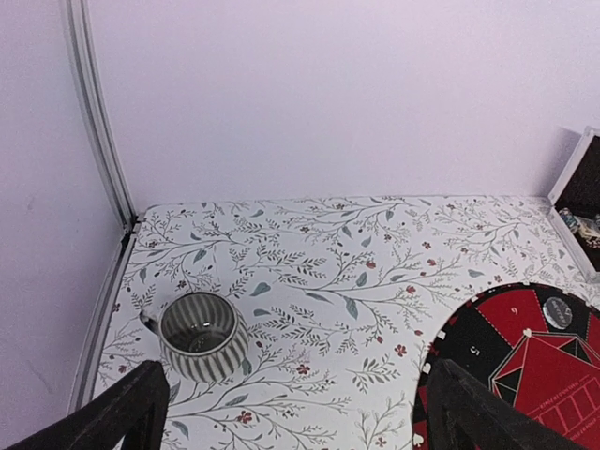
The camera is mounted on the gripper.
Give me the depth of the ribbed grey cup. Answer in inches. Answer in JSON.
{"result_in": 14.0}

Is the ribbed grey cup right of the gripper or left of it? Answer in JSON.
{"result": "left"}

